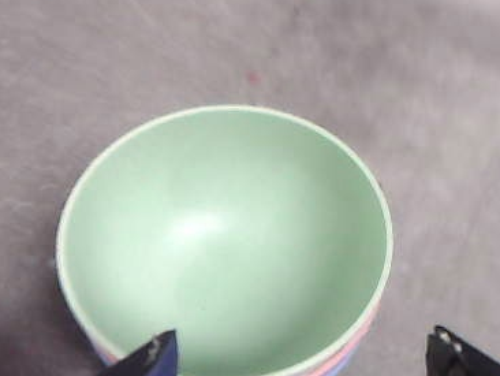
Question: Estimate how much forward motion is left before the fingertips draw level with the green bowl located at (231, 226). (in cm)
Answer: roughly 22.3 centimetres

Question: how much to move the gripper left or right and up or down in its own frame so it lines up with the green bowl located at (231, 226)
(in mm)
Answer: 42 millimetres to the left, 56 millimetres down

